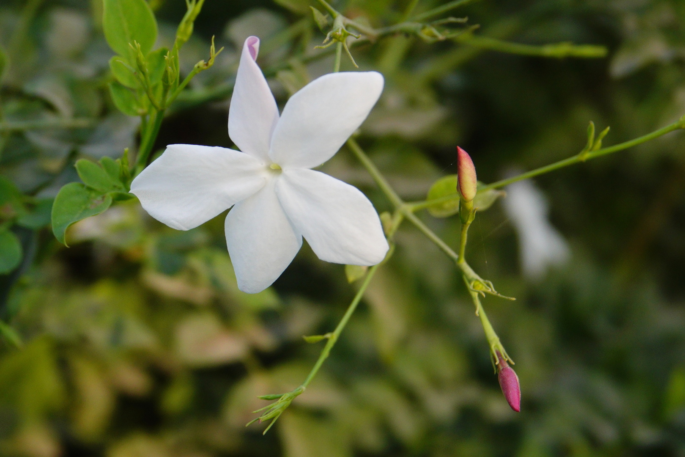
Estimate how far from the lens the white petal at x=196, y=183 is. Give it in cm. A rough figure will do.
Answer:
The camera is 10 centimetres from the white petal at x=196, y=183.
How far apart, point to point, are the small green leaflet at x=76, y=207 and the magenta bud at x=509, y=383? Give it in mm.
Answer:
The distance is about 70 millimetres.
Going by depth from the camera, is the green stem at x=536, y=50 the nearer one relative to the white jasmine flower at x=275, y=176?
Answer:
no
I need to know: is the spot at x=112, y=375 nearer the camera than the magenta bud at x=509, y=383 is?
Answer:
no
